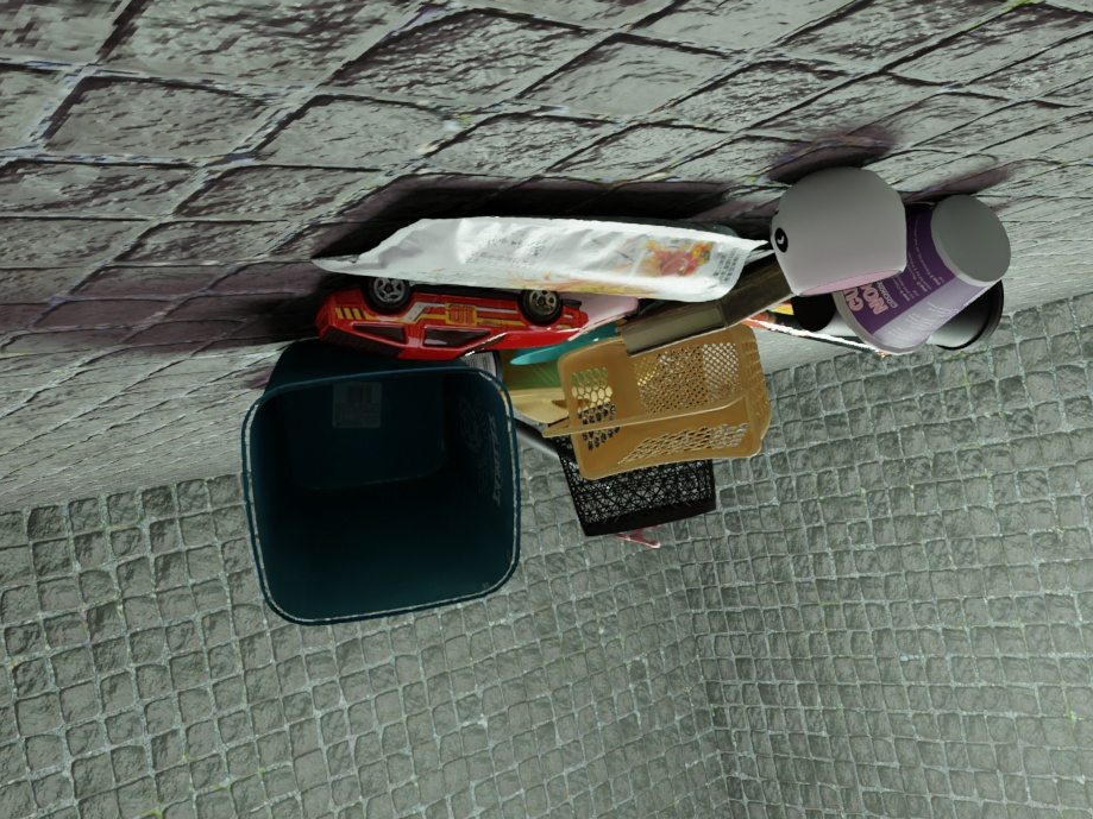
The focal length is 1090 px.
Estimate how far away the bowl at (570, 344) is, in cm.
108.7
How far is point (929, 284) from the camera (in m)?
0.906
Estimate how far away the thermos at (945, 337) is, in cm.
108.7
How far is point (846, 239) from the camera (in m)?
0.714
